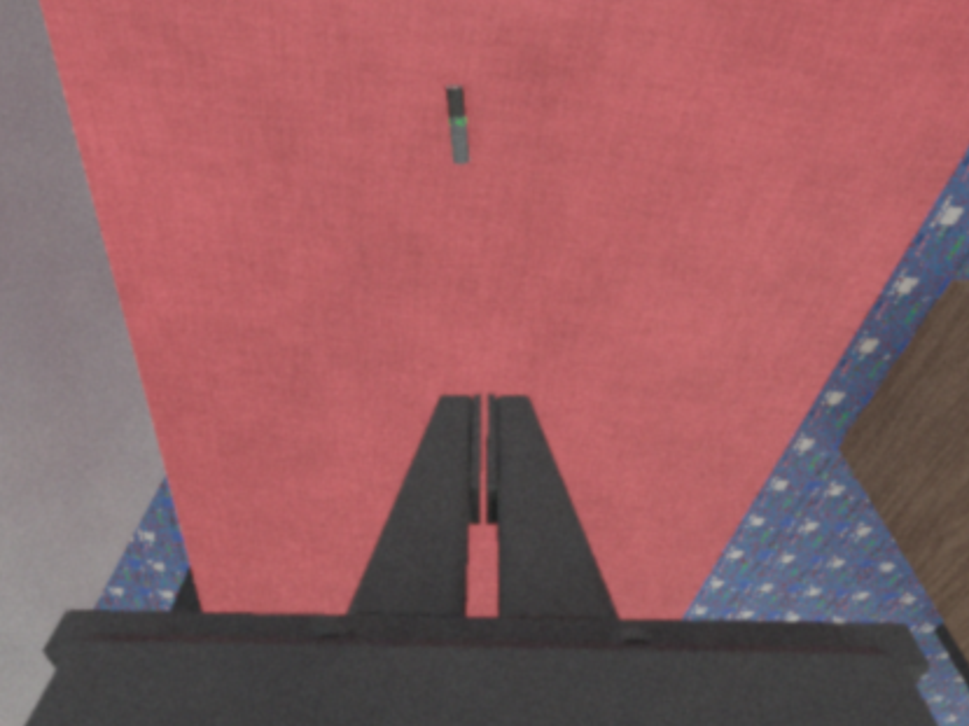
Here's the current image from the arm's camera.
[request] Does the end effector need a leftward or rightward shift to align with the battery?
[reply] The battery lies to the gripper's left.
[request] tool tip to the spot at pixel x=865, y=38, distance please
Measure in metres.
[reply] Right now, the spot at pixel x=865, y=38 is 0.350 m from the gripper tips.
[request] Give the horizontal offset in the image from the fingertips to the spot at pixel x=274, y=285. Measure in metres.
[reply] Seen from the wrist camera, the spot at pixel x=274, y=285 is offset from the fingertips by 0.149 m to the left.
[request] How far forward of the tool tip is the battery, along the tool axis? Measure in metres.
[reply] In the gripper's forward direction, the gap from the tips to the battery measures 0.273 m.
